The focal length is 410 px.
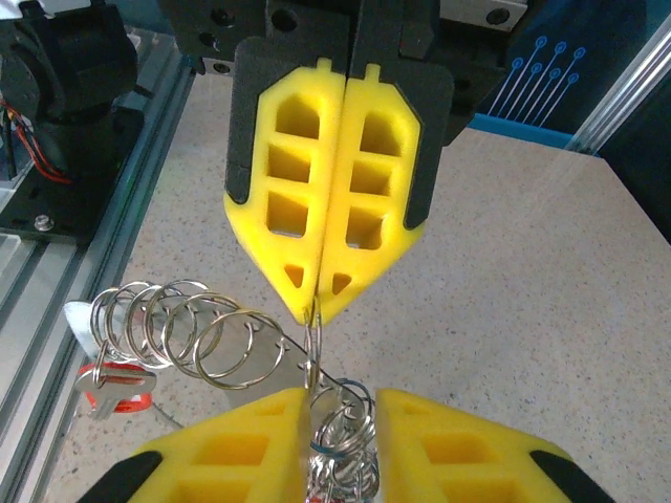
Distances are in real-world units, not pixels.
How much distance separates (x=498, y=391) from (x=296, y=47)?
1.141 feet

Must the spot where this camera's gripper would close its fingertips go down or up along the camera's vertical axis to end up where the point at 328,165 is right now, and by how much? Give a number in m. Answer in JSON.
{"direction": "up", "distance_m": 0.056}

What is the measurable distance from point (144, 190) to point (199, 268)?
0.114 metres

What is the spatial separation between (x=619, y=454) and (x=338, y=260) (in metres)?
0.385

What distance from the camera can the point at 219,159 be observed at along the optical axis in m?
0.463

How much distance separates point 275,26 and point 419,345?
0.317m

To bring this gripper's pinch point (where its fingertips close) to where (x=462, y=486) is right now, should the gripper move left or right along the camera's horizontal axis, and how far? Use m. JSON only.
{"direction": "right", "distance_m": 0.016}

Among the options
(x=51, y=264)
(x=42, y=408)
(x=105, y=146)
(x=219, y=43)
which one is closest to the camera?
(x=219, y=43)

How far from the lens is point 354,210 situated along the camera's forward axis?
0.336 feet

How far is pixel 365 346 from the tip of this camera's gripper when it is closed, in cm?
26.6

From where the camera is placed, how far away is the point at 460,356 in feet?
1.224

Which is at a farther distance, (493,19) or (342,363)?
(342,363)

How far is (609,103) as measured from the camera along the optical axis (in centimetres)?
72.7

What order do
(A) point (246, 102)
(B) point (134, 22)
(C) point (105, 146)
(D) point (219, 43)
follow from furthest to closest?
(B) point (134, 22), (C) point (105, 146), (D) point (219, 43), (A) point (246, 102)

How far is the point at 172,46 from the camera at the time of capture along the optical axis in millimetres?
597

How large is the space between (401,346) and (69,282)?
10.96 inches

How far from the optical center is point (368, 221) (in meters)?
0.106

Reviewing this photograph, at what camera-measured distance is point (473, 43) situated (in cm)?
12.2

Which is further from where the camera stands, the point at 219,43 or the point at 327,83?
the point at 219,43

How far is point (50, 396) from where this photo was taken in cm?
26.8

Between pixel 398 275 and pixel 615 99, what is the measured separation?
1.968 ft

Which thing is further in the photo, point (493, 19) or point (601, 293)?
point (601, 293)

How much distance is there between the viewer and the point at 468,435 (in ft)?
0.229

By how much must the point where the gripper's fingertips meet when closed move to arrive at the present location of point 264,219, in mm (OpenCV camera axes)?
(-19, -43, 7)

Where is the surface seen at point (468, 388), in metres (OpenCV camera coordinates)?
(0.113, 0.115, 0.354)

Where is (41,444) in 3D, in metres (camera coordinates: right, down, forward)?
(-0.182, 0.116, 0.250)

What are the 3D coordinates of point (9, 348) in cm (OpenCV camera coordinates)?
(-22.5, 6.4, 27.9)
